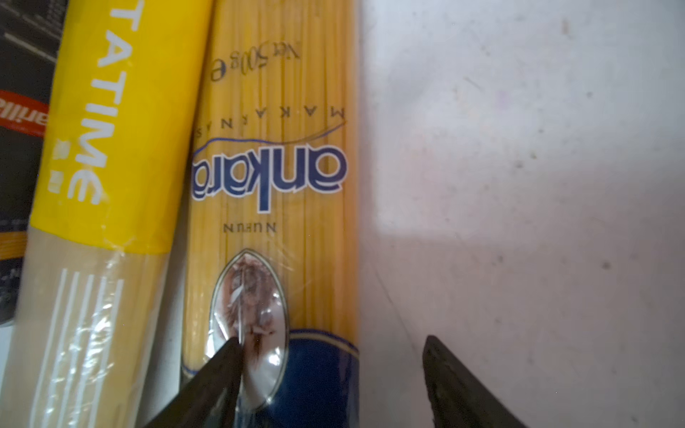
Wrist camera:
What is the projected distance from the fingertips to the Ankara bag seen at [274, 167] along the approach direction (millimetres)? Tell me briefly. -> 30 mm forward.
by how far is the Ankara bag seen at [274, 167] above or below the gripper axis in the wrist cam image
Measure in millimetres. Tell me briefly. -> Approximately 61 mm up.
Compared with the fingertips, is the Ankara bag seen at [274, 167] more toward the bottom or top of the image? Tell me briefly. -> The Ankara bag seen at [274, 167] is nearer the top of the image than the fingertips.
